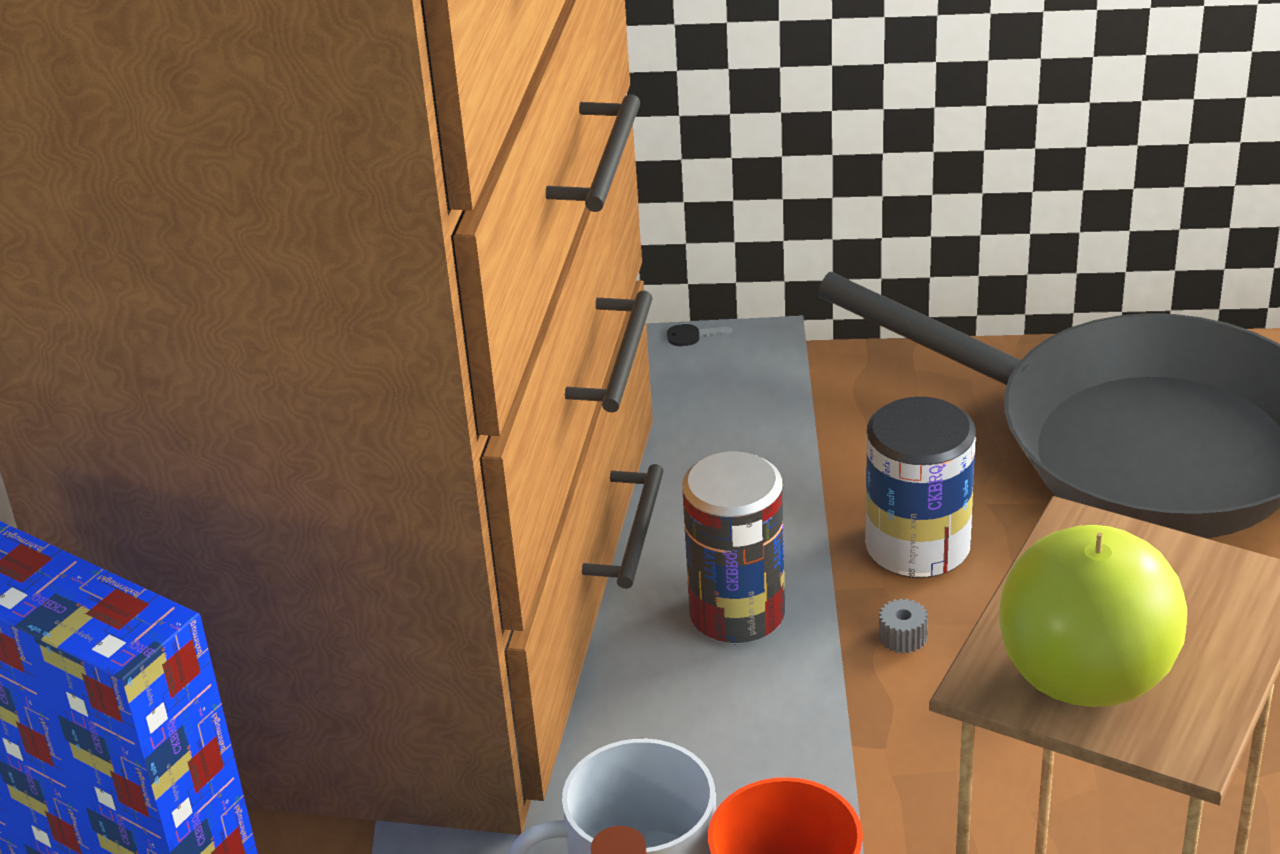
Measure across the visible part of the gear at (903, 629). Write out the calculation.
Real size ≈ 3.6 cm
Opposite edges: (903, 600), (903, 653)
Apparent size = 653 - 600 = 53 px
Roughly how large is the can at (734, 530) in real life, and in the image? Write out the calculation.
Real size ≈ 13.2 cm
Opposite edges: (730, 452), (740, 643)
Apparent size = sqrt((740 - 730)^2 + (643 - 452)^2) = 191 px
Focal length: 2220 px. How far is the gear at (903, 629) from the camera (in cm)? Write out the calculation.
Depth = focal length * real size / apparent size = 2220 * 3.6 / 53 = 150.8 cm
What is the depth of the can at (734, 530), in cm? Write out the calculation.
Depth = focal length * real size / apparent size = 2220 * 13.2 / 191 = 153.4 cm
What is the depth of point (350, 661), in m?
1.323
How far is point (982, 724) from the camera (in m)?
1.014
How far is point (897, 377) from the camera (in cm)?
174.7
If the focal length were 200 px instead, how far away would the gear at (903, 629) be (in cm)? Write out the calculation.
Depth = focal length * real size / apparent size = 200 * 3.6 / 53 = 13.6 cm
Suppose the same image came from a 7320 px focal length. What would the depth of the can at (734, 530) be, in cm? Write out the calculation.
Depth = focal length * real size / apparent size = 7320 * 13.2 / 191 = 505.9 cm
